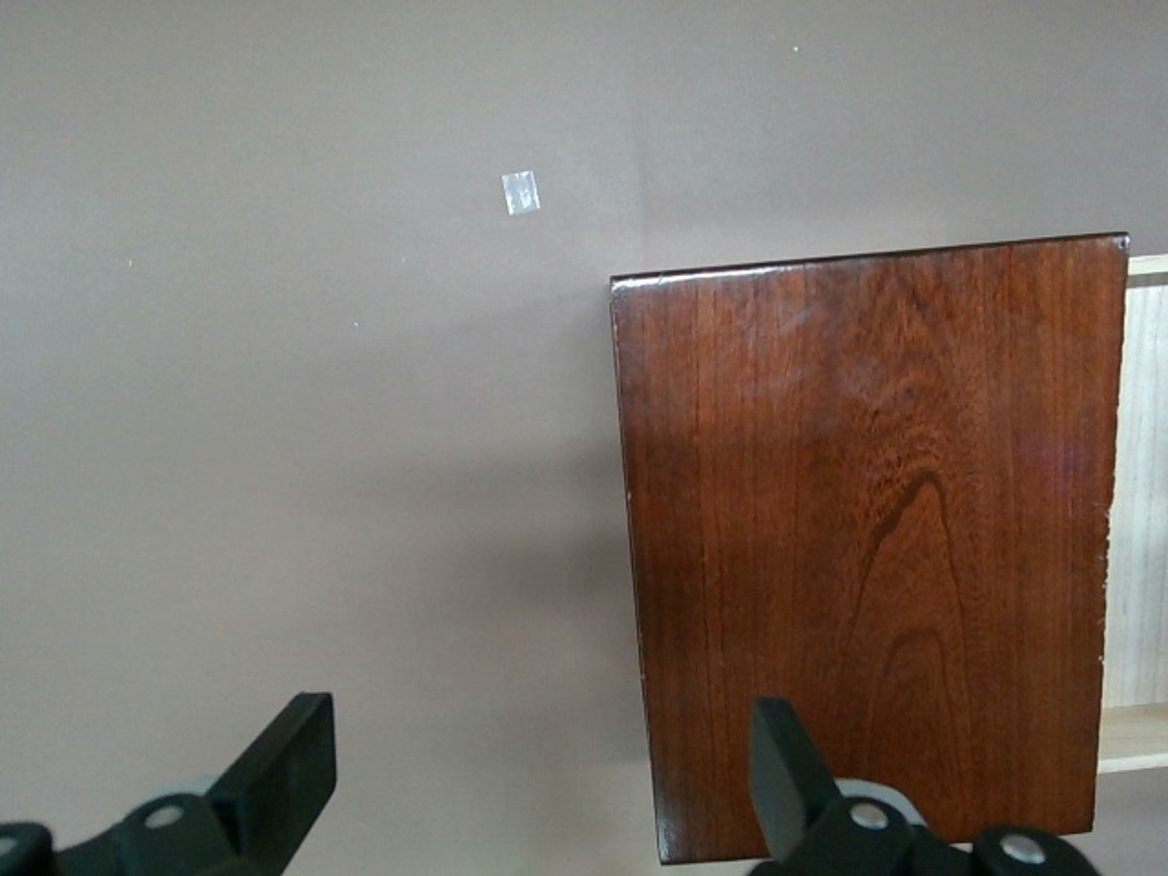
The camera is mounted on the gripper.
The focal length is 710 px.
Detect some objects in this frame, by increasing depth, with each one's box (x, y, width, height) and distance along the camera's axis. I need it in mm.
1. brown wooden box: [611, 235, 517, 628], 370 mm
2. clear tape piece: [502, 170, 38, 45], 541 mm

